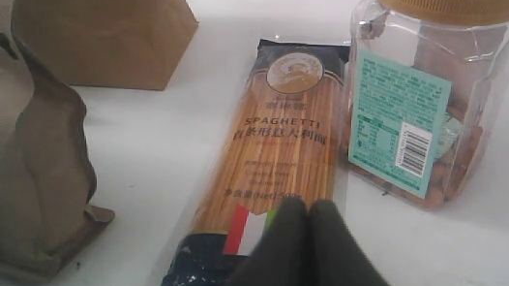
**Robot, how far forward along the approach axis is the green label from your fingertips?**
That'd be 190 millimeters.

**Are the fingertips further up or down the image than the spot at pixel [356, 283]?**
The fingertips are further up in the image.

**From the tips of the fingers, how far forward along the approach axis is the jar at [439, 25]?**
Looks like 168 millimeters.

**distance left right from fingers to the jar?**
Roughly 77 millimeters to the right.

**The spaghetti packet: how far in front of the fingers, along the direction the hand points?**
210 millimeters in the pointing direction.

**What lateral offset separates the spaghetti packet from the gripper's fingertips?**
19 millimeters to the left or so.

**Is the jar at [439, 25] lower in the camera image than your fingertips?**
No.

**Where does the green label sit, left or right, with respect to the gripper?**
I'd say right.

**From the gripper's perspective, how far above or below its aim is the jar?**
Approximately 20 millimeters up.

